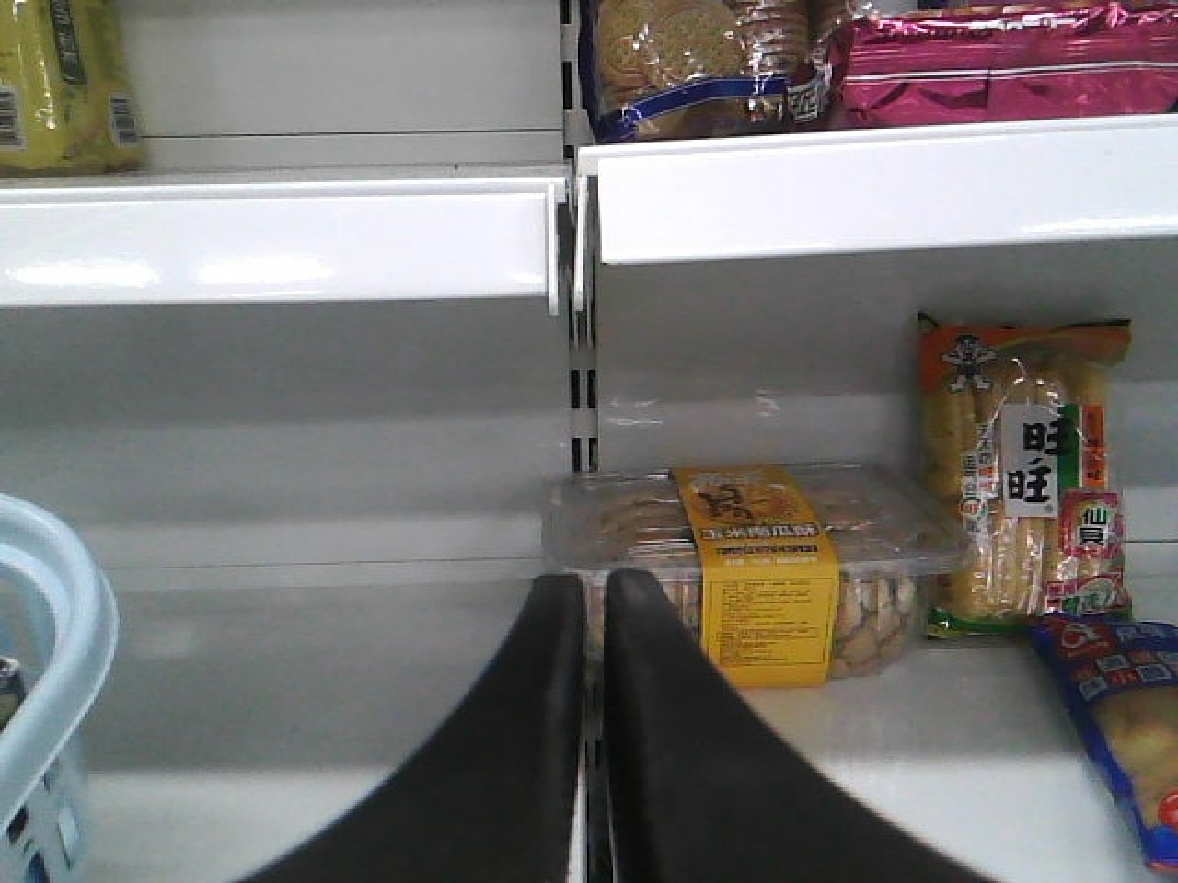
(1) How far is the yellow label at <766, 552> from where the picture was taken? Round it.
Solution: 50 cm.
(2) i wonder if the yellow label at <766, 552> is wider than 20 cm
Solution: No.
